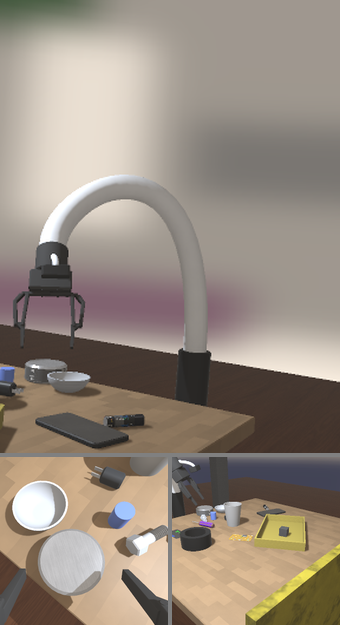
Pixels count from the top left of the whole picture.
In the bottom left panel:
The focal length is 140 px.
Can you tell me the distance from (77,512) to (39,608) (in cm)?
79.3

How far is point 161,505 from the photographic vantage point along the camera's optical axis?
248mm

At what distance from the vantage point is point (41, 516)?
0.217 meters

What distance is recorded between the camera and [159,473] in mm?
266

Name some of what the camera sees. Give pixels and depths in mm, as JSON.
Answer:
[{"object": "bolt", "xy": [143, 542], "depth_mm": 200}, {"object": "cylinder", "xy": [121, 515], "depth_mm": 197}, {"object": "plug", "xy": [109, 477], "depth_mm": 228}, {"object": "bowl", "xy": [40, 505], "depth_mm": 222}, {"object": "can", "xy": [71, 562], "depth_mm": 172}]

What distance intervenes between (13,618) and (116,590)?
0.853 metres

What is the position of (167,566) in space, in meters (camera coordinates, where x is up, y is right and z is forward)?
(-0.036, 0.115, 0.221)

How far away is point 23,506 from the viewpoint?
0.211 metres

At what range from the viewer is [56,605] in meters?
0.838

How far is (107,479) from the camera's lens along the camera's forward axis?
9.11 inches

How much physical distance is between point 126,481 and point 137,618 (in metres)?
0.211

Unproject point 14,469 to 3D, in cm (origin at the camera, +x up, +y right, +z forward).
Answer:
(13.4, -13.0, 24.2)

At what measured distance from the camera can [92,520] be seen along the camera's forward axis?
0.229 metres

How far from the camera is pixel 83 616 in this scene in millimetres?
189

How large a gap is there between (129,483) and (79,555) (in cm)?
16.1
